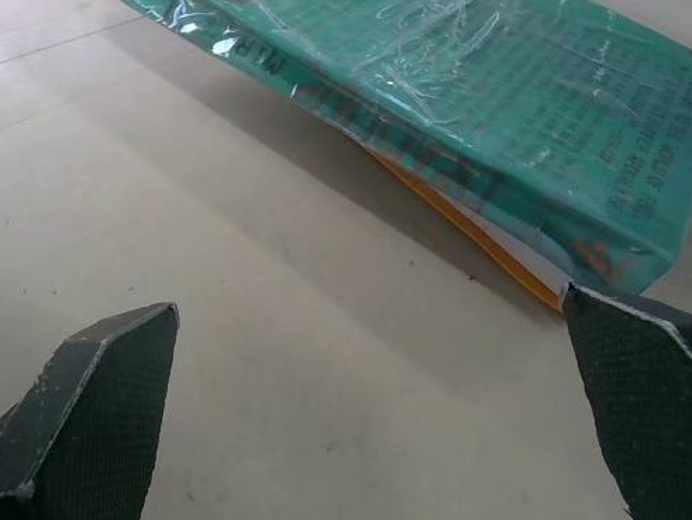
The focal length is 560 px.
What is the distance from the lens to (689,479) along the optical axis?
0.224 ft

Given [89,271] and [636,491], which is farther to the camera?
[89,271]

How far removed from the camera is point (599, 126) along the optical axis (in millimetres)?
189

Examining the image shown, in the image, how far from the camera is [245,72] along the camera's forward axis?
186 millimetres

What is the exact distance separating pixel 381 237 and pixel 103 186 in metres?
0.09

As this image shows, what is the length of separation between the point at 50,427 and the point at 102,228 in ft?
0.38

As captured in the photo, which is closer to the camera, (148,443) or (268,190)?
(148,443)

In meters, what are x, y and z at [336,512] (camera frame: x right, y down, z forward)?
(-0.002, 0.059, 0.127)

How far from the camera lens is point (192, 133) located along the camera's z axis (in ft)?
0.67

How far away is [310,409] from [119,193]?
94 mm

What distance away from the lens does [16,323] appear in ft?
0.45

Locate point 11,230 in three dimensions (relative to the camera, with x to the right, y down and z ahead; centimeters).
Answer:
(-9.7, -0.9, 15.6)

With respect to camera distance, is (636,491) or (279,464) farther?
(279,464)

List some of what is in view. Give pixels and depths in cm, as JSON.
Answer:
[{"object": "book", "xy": [461, 73], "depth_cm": 19.1}]

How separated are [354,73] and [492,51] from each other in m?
0.06

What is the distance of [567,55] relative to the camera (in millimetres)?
217

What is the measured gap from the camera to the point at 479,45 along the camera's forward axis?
20.6cm

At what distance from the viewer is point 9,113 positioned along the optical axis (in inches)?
7.44
